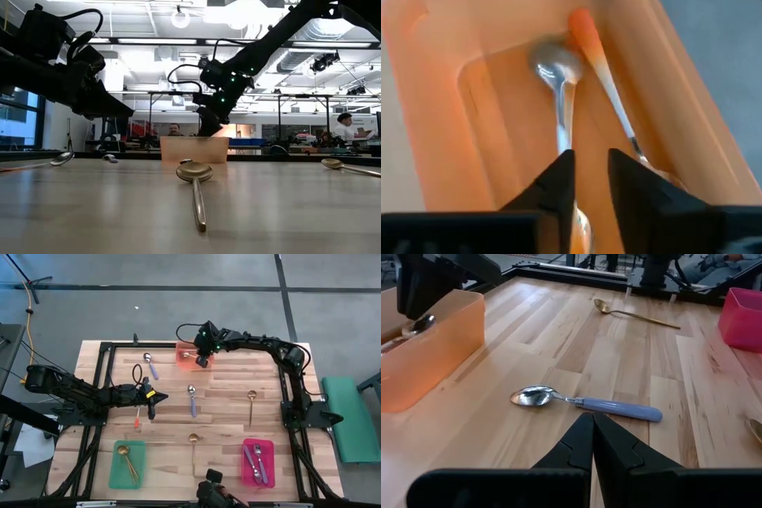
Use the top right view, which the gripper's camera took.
(1) The orange-handled spoon at (585, 33) — how far ahead of the fingertips along the approach axis? Tell me briefly.
Solution: 8.4 centimeters more.
(2) The bowl at (493, 124) — how far ahead of the fingertips along the approach axis? Tell me briefly.
Solution: 5.9 centimeters more.
(3) The thin stem at (565, 136) — how far ahead of the fingertips along the approach axis? Tell me briefly.
Solution: 5.1 centimeters more.
(4) How far apart sideways are the gripper tips and the thin stem at (565, 136), and in what direction? Tell me briefly.
Solution: Best guess: 1.4 centimeters to the left.
(5) Should the gripper go up or down in the onboard camera view so it's aimed squarely at the orange-handled spoon at (585, 33)? Tell me briefly.
Solution: Shift up, then it points at the orange-handled spoon at (585, 33).
